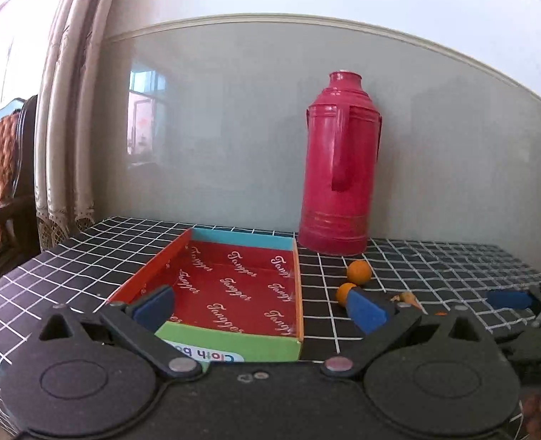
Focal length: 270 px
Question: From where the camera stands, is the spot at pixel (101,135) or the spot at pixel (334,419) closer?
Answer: The spot at pixel (334,419)

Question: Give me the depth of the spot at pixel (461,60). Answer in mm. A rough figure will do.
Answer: 508 millimeters

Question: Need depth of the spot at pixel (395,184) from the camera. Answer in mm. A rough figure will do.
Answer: 603 millimeters

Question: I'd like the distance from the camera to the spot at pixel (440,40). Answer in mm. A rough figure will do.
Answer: 509 millimeters

